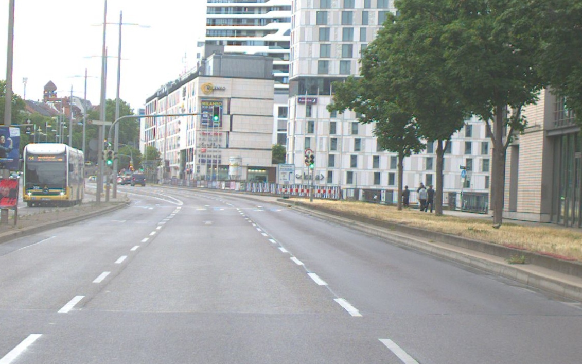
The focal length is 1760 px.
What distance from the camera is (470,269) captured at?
31536 millimetres

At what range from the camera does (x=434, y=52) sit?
193 ft

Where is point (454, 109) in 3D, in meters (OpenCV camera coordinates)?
(6.70, -2.93, 72.72)

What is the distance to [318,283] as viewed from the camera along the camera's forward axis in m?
26.7

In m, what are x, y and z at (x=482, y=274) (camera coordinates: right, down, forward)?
(3.24, 1.55, 29.92)

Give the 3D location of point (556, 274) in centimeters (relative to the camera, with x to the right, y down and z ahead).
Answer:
(400, 138, 2677)

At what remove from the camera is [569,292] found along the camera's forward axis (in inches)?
1003

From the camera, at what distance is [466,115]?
2862 inches

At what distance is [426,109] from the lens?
76.3 m

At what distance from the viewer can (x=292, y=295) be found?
23.9 meters

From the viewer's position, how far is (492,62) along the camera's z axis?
5640 centimetres

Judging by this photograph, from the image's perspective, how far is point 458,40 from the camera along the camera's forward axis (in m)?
58.1
